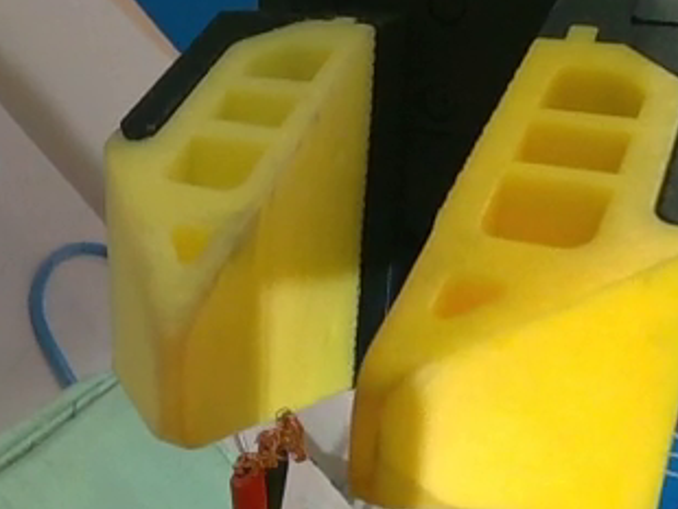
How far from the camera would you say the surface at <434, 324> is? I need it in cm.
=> The surface at <434, 324> lies at roughly 7.6 centimeters from the camera.
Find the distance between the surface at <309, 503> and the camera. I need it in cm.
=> From the look of it, the surface at <309, 503> is 69.0 centimeters from the camera.
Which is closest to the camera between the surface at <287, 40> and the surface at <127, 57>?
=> Weighing the surface at <287, 40> against the surface at <127, 57> for camera distance, the nearer is the surface at <287, 40>.
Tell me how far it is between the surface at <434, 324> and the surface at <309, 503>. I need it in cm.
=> The real-world distance between the surface at <434, 324> and the surface at <309, 503> is approximately 64.6 centimeters.
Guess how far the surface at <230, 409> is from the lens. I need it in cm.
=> The estimated depth of the surface at <230, 409> from the camera is 9.2 centimeters.
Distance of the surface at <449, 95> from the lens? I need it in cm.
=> In camera coordinates, the surface at <449, 95> has a depth of 14.0 centimeters.
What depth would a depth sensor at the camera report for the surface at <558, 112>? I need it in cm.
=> From the lens, the surface at <558, 112> is about 10.1 centimeters away.
